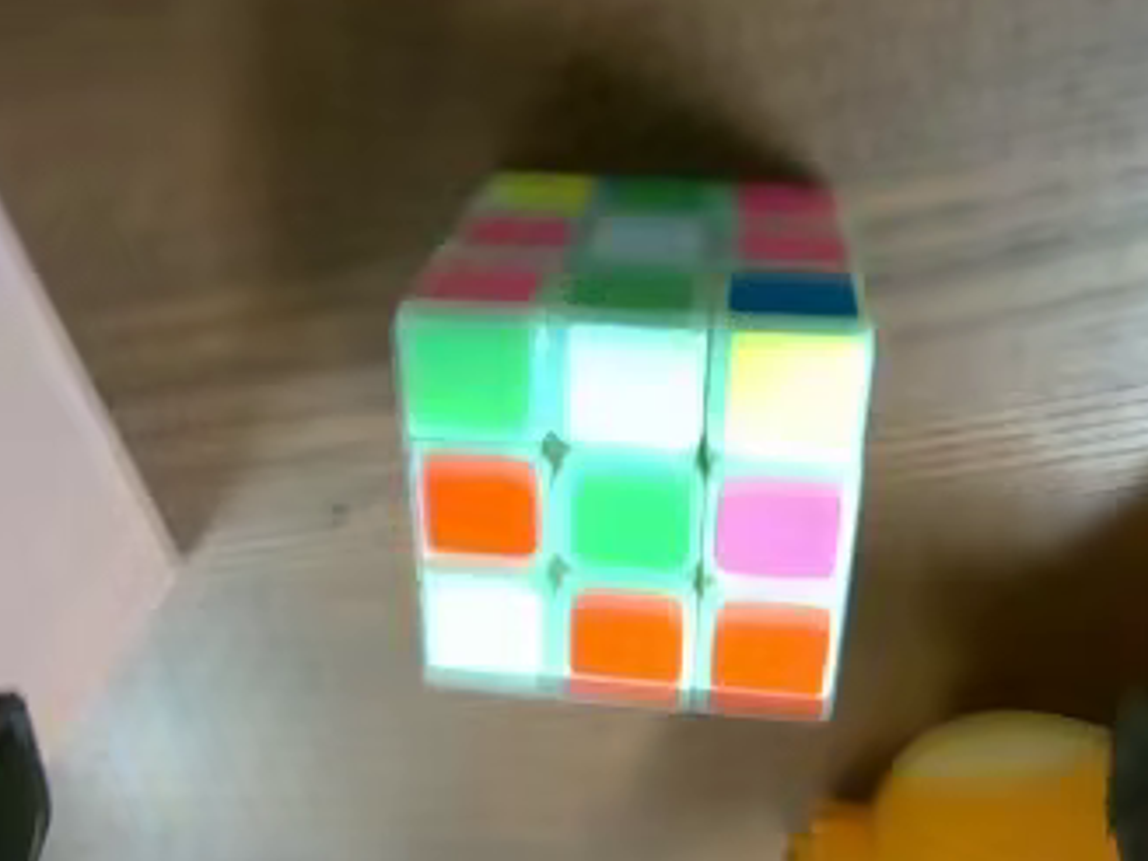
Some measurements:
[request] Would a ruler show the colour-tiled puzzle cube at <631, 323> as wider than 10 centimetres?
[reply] no
